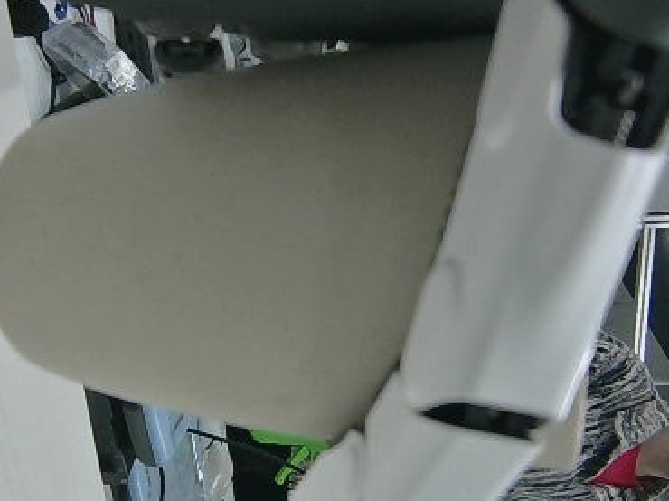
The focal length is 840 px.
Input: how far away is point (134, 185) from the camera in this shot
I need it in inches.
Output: The depth is 4.8 in.
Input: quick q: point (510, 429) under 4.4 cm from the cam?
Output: no
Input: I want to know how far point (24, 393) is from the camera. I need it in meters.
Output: Looks like 0.507 m.
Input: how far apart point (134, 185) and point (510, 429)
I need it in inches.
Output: ~2.5 in
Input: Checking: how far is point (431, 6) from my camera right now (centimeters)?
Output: The depth is 9.5 cm.
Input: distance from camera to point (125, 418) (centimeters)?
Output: It's 72.0 cm away.
